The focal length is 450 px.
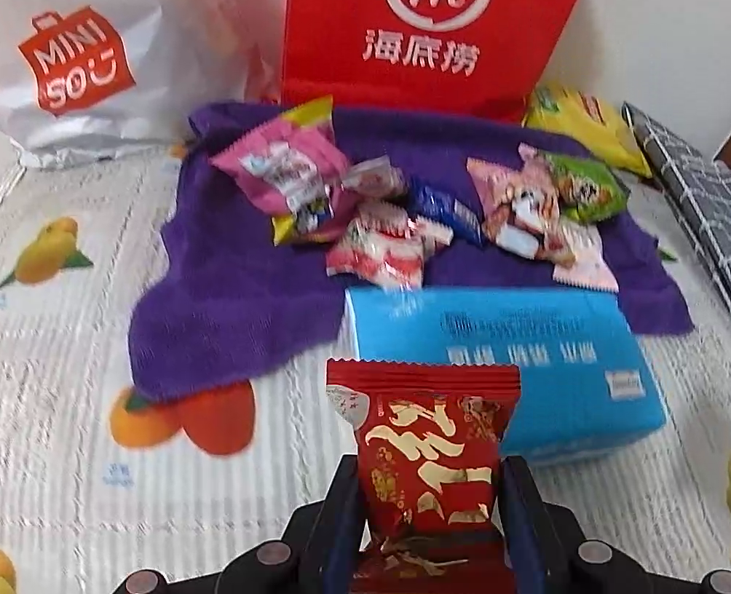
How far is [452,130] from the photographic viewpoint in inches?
14.85

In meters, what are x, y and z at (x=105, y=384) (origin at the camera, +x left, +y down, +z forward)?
(0.150, 0.044, 0.222)

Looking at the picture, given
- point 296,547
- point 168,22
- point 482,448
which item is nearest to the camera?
point 296,547

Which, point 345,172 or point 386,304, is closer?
point 386,304

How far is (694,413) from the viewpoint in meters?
0.25

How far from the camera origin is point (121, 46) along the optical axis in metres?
0.26

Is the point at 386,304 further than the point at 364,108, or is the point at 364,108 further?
the point at 364,108

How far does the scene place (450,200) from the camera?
1.025ft

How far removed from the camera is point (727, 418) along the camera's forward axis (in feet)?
0.83

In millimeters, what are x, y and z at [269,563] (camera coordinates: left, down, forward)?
(19, 46, 69)

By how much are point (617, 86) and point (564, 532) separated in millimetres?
598

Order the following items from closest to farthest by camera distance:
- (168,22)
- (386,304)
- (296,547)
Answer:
(296,547) → (386,304) → (168,22)

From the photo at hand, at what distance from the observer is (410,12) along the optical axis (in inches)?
12.11

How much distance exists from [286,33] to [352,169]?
0.522ft

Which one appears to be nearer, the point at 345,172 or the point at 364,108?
the point at 345,172

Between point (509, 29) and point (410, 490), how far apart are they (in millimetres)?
364

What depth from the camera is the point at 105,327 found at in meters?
0.24

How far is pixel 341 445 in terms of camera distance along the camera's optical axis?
0.715ft

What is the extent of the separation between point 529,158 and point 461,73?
0.10 meters

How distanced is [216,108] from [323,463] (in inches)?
10.88

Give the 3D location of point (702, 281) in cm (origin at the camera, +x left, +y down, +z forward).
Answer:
(-32.8, -2.6, 35.1)

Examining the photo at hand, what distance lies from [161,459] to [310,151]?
18.8 centimetres

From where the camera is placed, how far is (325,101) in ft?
0.96
